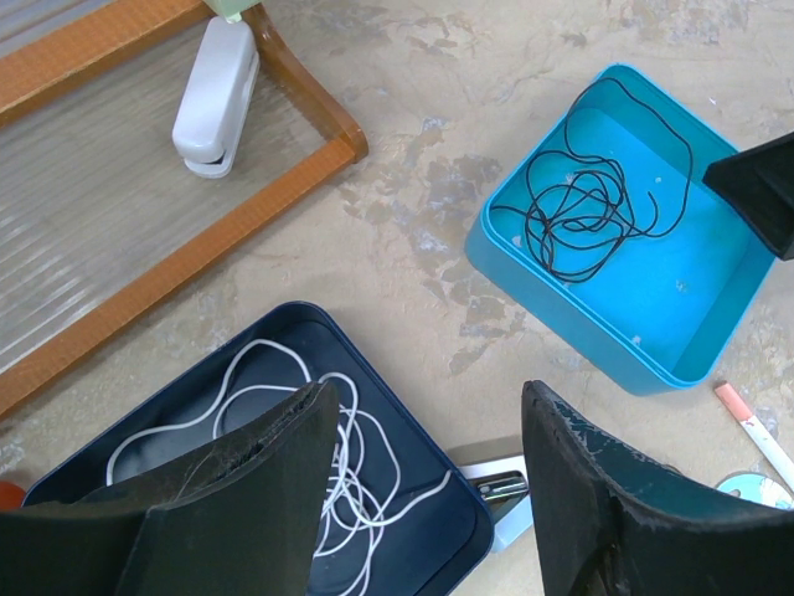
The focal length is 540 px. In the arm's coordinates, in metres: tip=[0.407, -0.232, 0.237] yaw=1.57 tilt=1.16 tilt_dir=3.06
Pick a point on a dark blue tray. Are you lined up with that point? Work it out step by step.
Dark blue tray: pixel (434, 545)
Going straight down, the gripper lands at: (387, 442)
Error right in the image ≈ 0.032 m
Error up in the image ≈ -0.062 m
Image right, in the arm's axes = (cos(yaw), sin(yaw)) = (cos(1.57), sin(1.57)) = (0.001, 1.000)
Image up, in the arm's axes = (-sin(yaw), cos(yaw)) = (-1.000, 0.001)
Move = error right · image right + error up · image up = 0.032 · (0.001, 1.000) + (-0.062) · (-1.000, 0.001) = (0.062, 0.032) m
Goal = tip + move = (0.407, -0.232) + (0.062, 0.032) = (0.469, -0.200) m
Length of the move = √(0.062² + 0.032²) = 0.070 m
Lined up (within 0.02 m)? 0.070 ≥ 0.02, so no
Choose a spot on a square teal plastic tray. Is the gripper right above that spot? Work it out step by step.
Square teal plastic tray: pixel (650, 317)
Going straight down, the gripper lands at: (387, 442)
Error right in the image ≈ 0.197 m
Error up in the image ≈ 0.095 m
Image right, in the arm's axes = (cos(yaw), sin(yaw)) = (cos(1.57), sin(1.57)) = (0.001, 1.000)
Image up, in the arm's axes = (-sin(yaw), cos(yaw)) = (-1.000, 0.001)
Move = error right · image right + error up · image up = 0.197 · (0.001, 1.000) + 0.095 · (-1.000, 0.001) = (-0.095, 0.197) m
Goal = tip + move = (0.407, -0.232) + (-0.095, 0.197) = (0.312, -0.035) m
Length of the move = √((-0.095)² + 0.197²) = 0.219 m
Lined up (within 0.02 m)? 0.219 ≥ 0.02, so no
